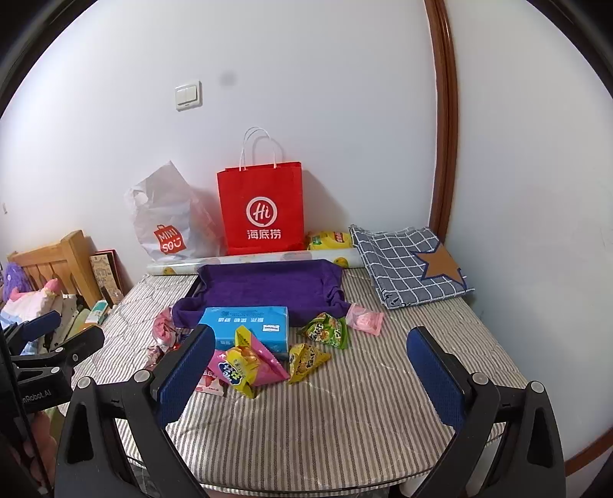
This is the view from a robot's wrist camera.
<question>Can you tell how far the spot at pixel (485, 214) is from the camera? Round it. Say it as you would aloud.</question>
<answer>fifty centimetres</answer>
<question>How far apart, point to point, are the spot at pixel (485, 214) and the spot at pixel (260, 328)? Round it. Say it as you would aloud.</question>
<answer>sixty-two centimetres</answer>
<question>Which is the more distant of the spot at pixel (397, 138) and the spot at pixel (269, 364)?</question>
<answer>the spot at pixel (397, 138)</answer>
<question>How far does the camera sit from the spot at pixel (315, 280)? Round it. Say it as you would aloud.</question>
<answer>fifty-eight centimetres</answer>
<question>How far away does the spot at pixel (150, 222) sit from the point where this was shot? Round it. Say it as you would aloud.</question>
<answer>fifty-five centimetres</answer>
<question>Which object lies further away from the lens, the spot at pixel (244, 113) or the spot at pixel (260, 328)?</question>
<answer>the spot at pixel (244, 113)</answer>
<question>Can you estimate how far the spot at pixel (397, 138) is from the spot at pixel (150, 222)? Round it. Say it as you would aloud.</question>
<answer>seventy-eight centimetres</answer>
